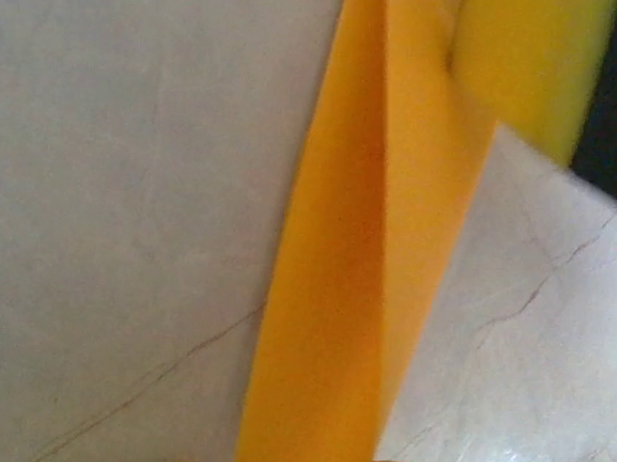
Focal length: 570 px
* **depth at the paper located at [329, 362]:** 104 millimetres
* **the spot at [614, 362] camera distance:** 192 millimetres
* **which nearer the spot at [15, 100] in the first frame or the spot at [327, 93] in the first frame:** the spot at [15, 100] in the first frame
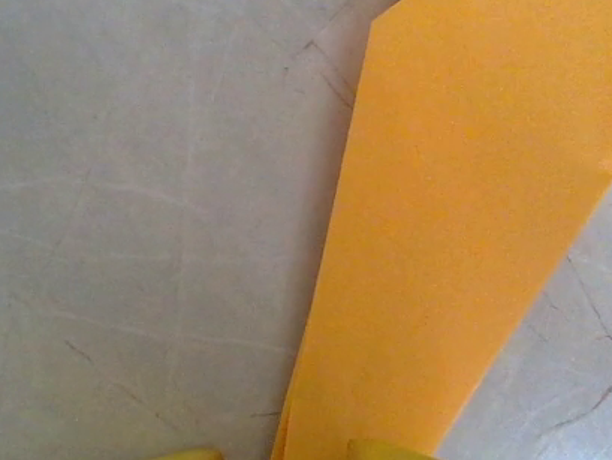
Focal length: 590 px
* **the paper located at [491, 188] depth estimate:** 101 millimetres
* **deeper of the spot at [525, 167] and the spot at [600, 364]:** the spot at [600, 364]
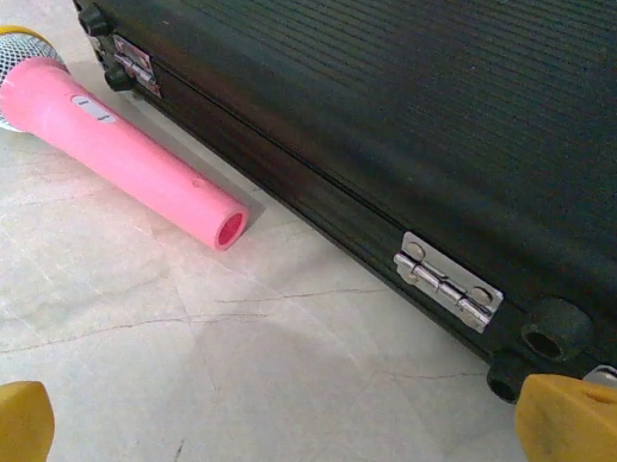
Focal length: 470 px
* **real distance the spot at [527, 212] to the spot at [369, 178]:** 42 millimetres
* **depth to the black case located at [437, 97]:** 139 millimetres
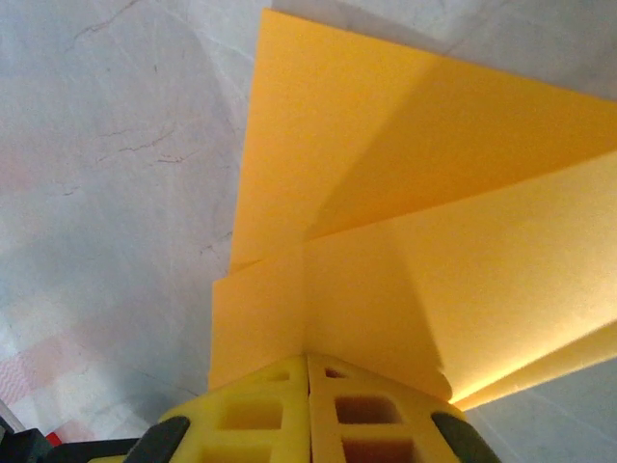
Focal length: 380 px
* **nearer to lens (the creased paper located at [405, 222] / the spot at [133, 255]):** the creased paper located at [405, 222]
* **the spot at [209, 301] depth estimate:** 111 millimetres
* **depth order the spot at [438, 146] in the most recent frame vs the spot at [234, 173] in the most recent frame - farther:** the spot at [234, 173] in the most recent frame
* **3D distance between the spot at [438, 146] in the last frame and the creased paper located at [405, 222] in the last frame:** 15 millimetres
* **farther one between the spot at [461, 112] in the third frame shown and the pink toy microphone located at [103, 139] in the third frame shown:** the pink toy microphone located at [103, 139] in the third frame shown
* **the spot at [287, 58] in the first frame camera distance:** 91 millimetres
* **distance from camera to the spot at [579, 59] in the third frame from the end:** 103 millimetres
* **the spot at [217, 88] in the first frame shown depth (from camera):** 85 millimetres
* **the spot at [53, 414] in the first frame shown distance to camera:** 75 millimetres
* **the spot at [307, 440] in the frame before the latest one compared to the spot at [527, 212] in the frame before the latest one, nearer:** the spot at [527, 212] in the frame before the latest one
